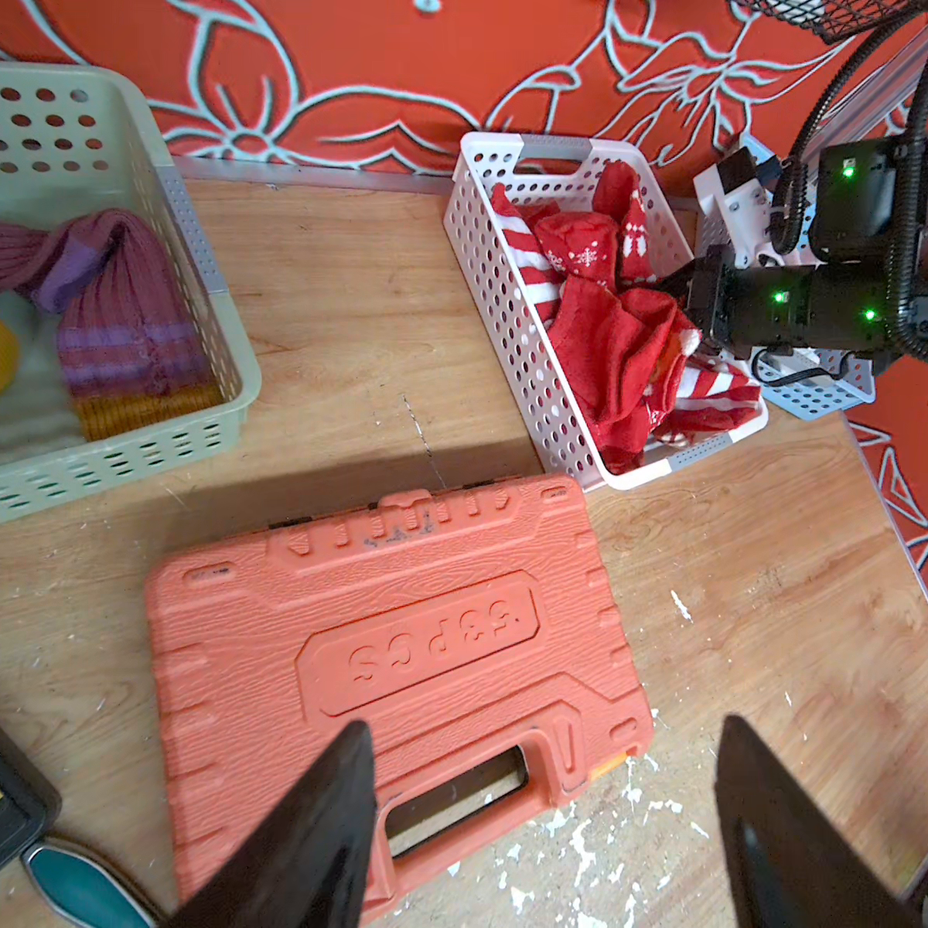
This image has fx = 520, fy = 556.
**Question:** If the gripper were to line up with the green basket located at (32, 482), would it shift left or right?
[a] right [b] left
**Answer:** b

**Question:** 0.066 metres forward along the gripper axis — would that still leave it short of the green basket located at (32, 482)?
[a] No [b] Yes
**Answer:** b

